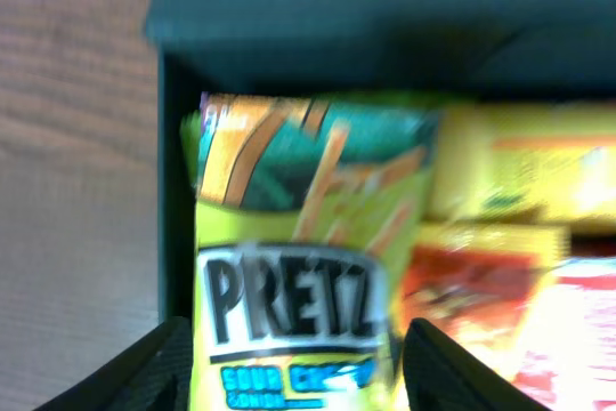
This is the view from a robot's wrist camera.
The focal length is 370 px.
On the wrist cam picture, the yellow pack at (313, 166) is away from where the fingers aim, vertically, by 1.2 inches up.
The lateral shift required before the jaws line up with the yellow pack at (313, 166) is 0.3 inches to the right.
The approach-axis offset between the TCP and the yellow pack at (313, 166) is 1.8 inches.
